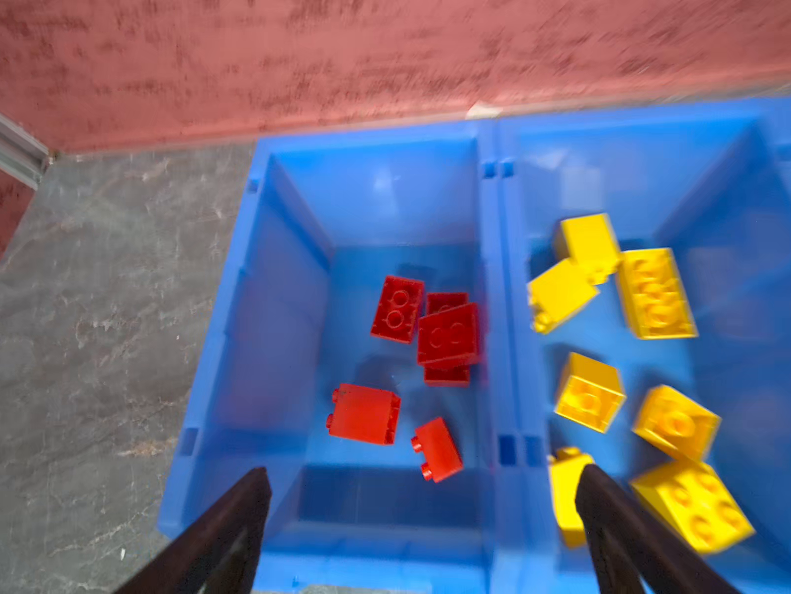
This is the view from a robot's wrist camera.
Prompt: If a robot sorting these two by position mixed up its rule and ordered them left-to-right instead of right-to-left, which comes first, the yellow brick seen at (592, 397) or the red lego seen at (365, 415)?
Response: The red lego.

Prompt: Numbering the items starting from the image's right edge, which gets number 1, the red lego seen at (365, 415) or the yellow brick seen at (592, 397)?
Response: The yellow brick.

